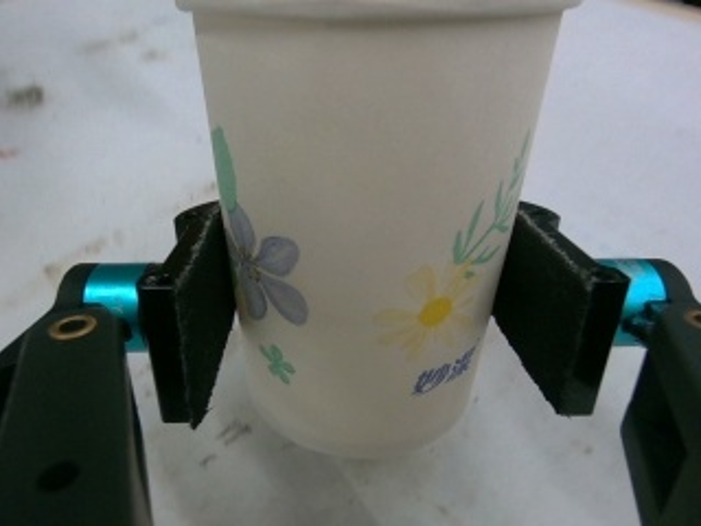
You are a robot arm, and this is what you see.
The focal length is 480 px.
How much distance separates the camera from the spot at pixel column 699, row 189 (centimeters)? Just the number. 19.4
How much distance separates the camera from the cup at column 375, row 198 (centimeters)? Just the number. 6.1
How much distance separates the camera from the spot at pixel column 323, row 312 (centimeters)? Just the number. 7.1
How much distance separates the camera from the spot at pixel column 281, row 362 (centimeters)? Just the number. 8.2
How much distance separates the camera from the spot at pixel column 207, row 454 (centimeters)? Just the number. 12.6
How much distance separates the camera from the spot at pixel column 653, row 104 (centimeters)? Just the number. 23.5
